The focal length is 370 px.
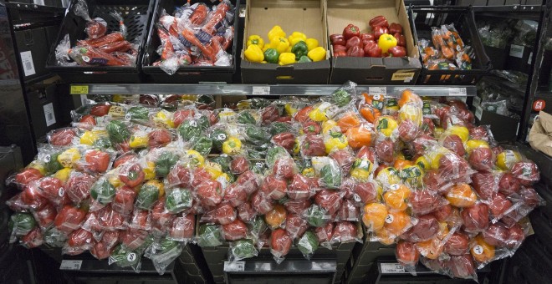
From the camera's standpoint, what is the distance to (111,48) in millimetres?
2369

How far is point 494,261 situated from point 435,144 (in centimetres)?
82

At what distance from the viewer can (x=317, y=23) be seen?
8.91ft

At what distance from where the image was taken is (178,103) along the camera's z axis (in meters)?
2.55

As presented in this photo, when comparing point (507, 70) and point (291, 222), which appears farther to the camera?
point (507, 70)

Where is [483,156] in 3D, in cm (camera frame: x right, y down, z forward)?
(103, 7, 184)

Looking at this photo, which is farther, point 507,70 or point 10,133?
point 507,70

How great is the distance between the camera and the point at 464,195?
1.74 meters

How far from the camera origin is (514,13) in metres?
2.24

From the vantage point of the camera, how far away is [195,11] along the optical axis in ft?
8.61

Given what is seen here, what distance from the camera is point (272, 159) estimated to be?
73.6 inches

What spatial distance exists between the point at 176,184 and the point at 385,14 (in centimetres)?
198

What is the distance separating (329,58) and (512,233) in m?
1.34

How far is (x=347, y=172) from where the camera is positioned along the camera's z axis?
185 centimetres

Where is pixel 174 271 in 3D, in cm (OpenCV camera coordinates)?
(-53, 67, 191)

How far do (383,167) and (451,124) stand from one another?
611 millimetres

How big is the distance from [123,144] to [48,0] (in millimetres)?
1481

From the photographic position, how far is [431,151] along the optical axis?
1.86m

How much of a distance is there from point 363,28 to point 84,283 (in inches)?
96.7

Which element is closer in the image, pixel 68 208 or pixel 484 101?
pixel 68 208

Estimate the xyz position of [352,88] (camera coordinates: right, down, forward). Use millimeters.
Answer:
(453, -319, 2182)
